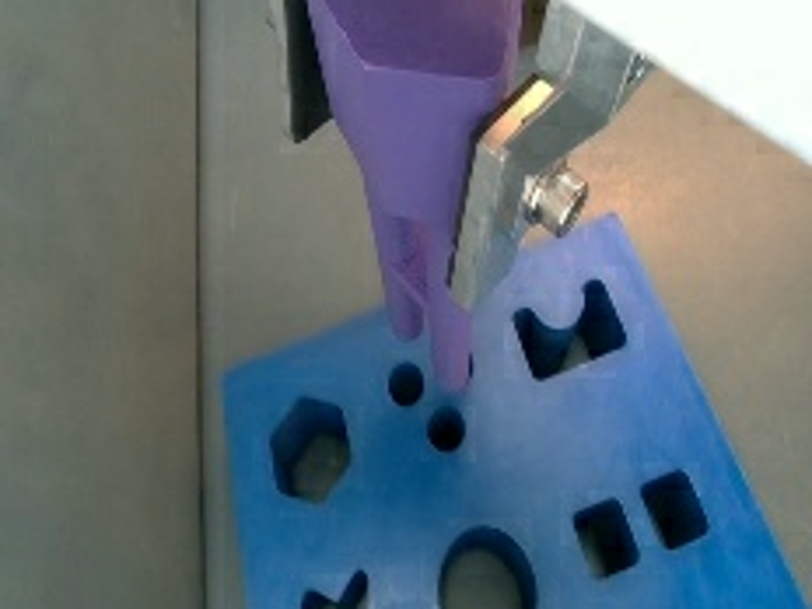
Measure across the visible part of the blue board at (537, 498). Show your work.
Actual size ~ 23.1 cm
Opposite edges: (242, 534), (739, 475)
Apparent size = sqrt((739 - 242)**2 + (534 - 475)**2) = 500 px
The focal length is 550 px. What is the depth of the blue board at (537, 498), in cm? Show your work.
Distance from the camera = focal length * actual size / apparent size = 550 * 23.1 / 500 = 25.4 cm
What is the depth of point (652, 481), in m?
0.251
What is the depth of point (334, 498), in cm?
26.7
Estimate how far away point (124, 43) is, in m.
0.404
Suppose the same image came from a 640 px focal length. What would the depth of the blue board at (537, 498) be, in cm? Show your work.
Distance from the camera = focal length * actual size / apparent size = 640 * 23.1 / 500 = 29.6 cm
